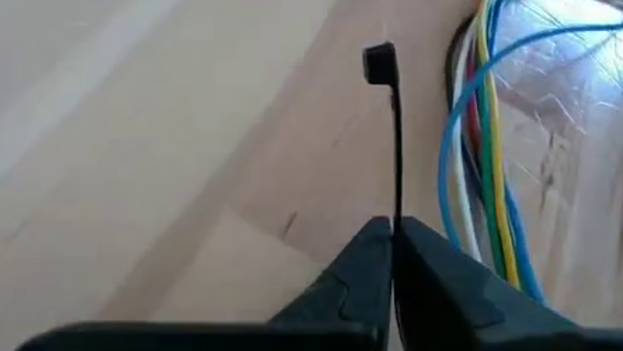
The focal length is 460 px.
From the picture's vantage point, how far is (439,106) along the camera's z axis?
5.79 inches

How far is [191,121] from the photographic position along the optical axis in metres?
0.13

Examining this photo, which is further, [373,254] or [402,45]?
[402,45]

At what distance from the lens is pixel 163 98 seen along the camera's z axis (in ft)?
0.42

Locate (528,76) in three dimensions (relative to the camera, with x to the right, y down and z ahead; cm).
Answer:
(8.2, -3.7, 16.3)

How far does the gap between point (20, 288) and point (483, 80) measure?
14.1cm

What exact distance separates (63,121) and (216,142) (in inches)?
1.49

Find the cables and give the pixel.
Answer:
(496, 157)

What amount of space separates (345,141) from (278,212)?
0.099ft

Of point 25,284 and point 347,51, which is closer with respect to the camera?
point 25,284

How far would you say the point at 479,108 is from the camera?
0.483 feet

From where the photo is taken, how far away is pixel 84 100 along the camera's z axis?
4.87 inches

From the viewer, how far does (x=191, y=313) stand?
0.11 m

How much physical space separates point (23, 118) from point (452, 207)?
11.7cm

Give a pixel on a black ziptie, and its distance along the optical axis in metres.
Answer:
[397,141], 0.134 metres

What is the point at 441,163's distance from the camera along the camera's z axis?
0.14 metres

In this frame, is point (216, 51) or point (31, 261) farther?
point (216, 51)

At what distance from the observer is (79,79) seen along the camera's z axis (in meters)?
0.13

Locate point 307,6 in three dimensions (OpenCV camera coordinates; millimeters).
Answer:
(-1, -57, 153)
